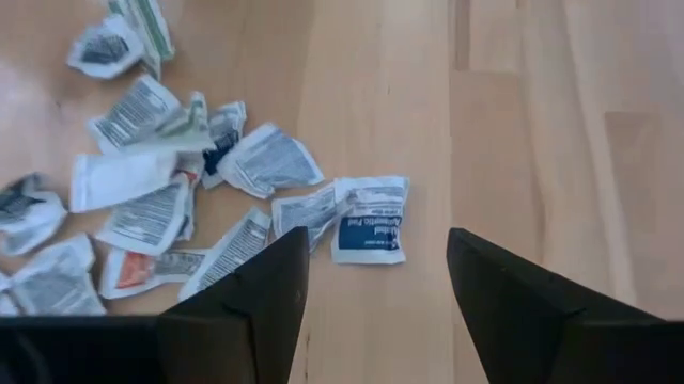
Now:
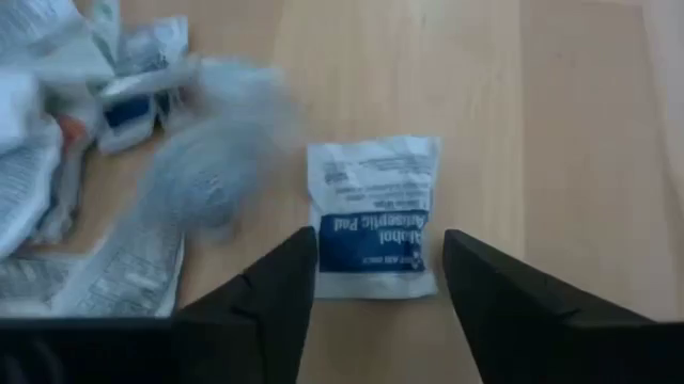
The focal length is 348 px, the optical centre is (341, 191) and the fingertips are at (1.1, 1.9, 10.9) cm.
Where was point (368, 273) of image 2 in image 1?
[366, 250]
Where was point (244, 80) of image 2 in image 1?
[283, 141]
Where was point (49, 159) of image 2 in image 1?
[183, 194]
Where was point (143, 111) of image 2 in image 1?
[226, 163]
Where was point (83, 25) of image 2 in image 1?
[185, 113]
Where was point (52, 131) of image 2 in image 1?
[183, 178]
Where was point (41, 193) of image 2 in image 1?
[181, 214]
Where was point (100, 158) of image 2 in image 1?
[204, 191]
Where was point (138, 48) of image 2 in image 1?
[218, 124]
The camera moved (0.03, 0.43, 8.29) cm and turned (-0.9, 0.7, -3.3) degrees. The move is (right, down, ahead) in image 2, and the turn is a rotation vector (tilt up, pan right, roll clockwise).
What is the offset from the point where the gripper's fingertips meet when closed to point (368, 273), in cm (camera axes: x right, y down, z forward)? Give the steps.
In image 1: (366, 250)
Lens distortion: small
Without the rotation = (366, 250) rotated by (0.9, -0.7, 3.3) degrees = (358, 246)
Shift in y = 246 - 273 = -27 px
Pixels from centre = 246 - 191 = 55 px
Depth = (focal length * move down - pixels from centre * move ahead) / shift = (348 * 0.43 - 55 * 8.29) / (-27) = (149.64 - 455.95) / (-27) = -306.31 / (-27) = 11.3 cm
Right of the camera = (x - centre x) * depth / focal length = (368 - 341) * 11.3 / 348 = 0.9 cm
Down from the camera = (y - centre y) * depth / focal length = (273 - 191) * 11.3 / 348 = 2.7 cm
From the fingertips = (right, down, depth) - fingertips = (0.9, 2.7, 11.3) - (1.1, 1.9, 10.9) = (-0.2, 0.8, 0.4) cm
Would the fingertips close on that exact spot? yes
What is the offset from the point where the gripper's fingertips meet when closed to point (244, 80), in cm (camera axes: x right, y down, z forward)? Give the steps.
In image 1: (283, 141)
Lens distortion: small
Without the rotation = (283, 141) rotated by (0.9, -0.7, 3.3) degrees = (282, 132)
Shift in y = 132 - 80 = 52 px
Pixels from centre = 132 - 191 = -59 px
Depth = (focal length * move down - pixels from centre * move ahead) / shift = (348 * 0.43 - (-59) * 8.29) / 52 = (149.64 - (-489.11)) / 52 = 638.75 / 52 = 12.3 cm
Right of the camera = (x - centre x) * depth / focal length = (244 - 341) * 12.3 / 348 = -3.4 cm
Down from the camera = (y - centre y) * depth / focal length = (80 - 191) * 12.3 / 348 = -3.9 cm
From the fingertips = (right, down, depth) - fingertips = (-3.4, -3.9, 12.3) - (1.1, 1.9, 10.9) = (-4.5, -5.8, 1.4) cm
Would the fingertips close on that exact spot? no
